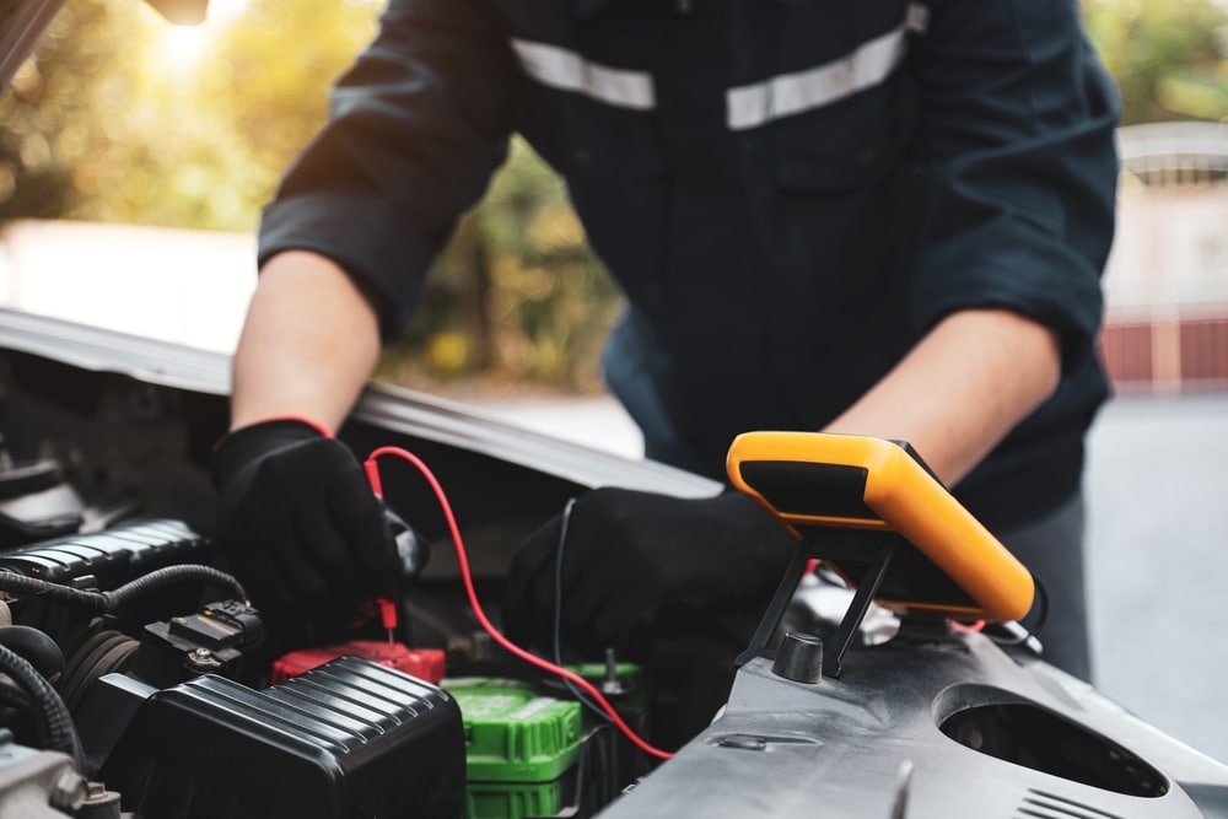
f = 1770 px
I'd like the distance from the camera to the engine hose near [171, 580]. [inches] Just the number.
44.2
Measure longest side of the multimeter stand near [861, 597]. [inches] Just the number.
4.7
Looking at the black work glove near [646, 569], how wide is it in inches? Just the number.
3.9
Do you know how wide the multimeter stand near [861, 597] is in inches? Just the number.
2.3
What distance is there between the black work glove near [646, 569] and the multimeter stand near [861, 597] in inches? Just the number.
6.4
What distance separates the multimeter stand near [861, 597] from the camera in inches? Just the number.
42.3
